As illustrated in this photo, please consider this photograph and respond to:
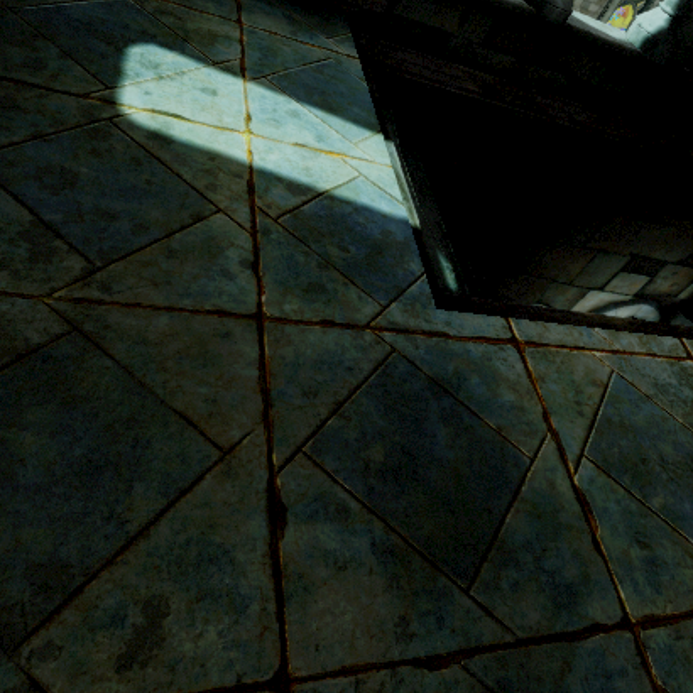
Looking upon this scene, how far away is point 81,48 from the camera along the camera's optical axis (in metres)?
2.15

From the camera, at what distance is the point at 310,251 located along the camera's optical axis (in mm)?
1885

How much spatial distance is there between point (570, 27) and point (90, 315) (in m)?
3.51

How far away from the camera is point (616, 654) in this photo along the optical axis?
135cm

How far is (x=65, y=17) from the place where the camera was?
7.33ft

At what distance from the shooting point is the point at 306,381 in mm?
1553

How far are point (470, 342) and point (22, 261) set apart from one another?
1.37 meters

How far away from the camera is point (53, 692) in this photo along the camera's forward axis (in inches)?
38.5

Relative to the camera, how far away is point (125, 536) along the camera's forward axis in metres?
1.16

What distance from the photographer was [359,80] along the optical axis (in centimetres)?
278

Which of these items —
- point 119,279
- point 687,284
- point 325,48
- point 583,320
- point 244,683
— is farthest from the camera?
point 687,284

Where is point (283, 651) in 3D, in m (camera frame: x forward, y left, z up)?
(1.13, 0.13, -0.63)

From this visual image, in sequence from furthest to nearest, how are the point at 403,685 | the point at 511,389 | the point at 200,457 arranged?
the point at 511,389
the point at 200,457
the point at 403,685

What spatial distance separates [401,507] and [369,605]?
0.26 m

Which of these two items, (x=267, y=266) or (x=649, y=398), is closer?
(x=267, y=266)

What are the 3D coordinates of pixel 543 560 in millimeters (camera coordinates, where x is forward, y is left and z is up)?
(1450, -540, -583)

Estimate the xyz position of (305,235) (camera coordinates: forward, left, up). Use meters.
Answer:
(1.92, 0.14, 0.39)

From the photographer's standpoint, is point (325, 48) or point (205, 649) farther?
point (325, 48)

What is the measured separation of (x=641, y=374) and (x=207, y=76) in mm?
2171

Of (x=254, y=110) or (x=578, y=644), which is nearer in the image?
(x=578, y=644)

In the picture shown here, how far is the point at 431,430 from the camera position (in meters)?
1.59

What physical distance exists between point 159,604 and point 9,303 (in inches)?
33.0

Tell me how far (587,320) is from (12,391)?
6.80 feet
